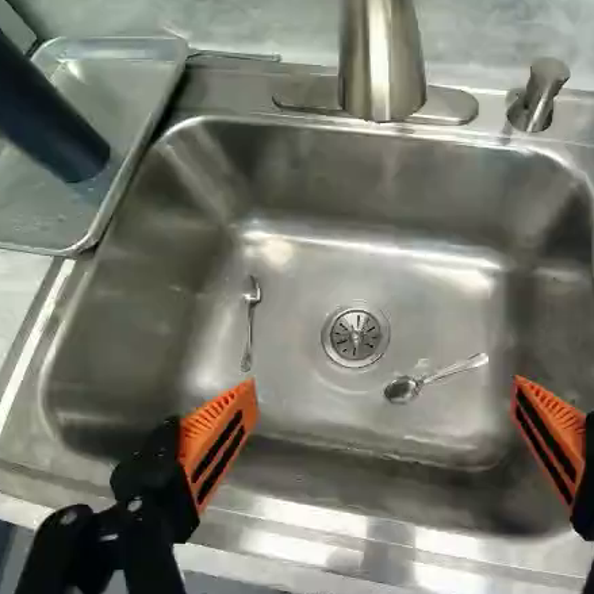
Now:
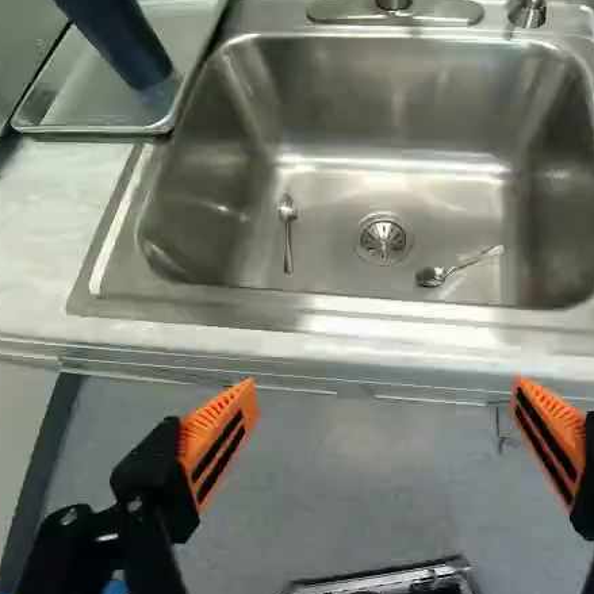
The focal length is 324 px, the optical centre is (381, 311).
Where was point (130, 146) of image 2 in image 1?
[50, 260]
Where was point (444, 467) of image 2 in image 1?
hidden
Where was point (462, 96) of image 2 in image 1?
[450, 193]
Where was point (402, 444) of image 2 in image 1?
hidden
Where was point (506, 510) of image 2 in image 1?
hidden
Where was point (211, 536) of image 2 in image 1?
out of view
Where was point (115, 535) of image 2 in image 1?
on the gripper
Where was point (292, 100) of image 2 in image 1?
[259, 180]
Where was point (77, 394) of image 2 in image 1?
hidden
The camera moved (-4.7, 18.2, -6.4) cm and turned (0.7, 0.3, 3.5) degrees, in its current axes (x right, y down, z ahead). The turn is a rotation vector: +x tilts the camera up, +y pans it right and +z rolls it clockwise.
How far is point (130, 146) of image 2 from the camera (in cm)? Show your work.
In image 1: (50, 260)
Lens distortion: too large to triangulate
Depth ≈ 41.5 cm
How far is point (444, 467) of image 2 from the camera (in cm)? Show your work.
In image 1: hidden, so can't triangulate
Depth ≈ 108.2 cm
